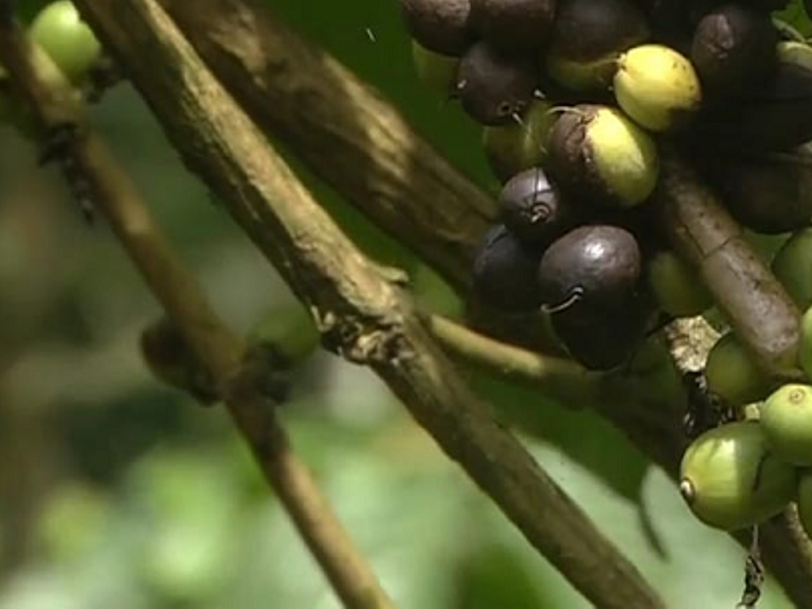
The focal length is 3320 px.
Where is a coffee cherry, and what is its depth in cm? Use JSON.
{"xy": [734, 477], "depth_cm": 40.4}
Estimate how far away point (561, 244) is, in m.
0.41
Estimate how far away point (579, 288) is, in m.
0.41
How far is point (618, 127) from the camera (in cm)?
40.7
